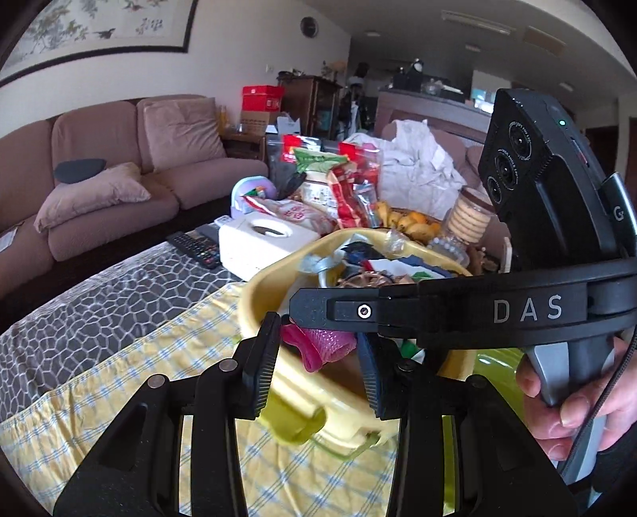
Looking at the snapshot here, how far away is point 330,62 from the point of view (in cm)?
257.9

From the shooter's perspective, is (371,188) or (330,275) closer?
(330,275)

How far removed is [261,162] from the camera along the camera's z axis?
1.36 meters

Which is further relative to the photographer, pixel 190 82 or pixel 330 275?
pixel 190 82

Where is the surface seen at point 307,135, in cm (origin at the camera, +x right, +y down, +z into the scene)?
(-9.5, -118.8, 219.9)

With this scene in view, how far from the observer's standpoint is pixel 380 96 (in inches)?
64.78

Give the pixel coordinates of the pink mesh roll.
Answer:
[325,345]

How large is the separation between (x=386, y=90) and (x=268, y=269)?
2.01 meters

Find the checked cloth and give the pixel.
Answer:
(119, 381)

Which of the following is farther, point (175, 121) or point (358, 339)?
point (175, 121)

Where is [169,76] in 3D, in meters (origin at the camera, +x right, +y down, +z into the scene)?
(-1.041, -1.272, 1.147)

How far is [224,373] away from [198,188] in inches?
45.47

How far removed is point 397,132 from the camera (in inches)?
54.25

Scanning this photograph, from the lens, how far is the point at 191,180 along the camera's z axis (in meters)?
1.03

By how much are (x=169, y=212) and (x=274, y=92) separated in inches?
60.13

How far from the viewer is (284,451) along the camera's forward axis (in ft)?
0.66

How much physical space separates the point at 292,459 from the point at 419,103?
6.767ft

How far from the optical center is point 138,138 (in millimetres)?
1088

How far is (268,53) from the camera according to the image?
1.81m
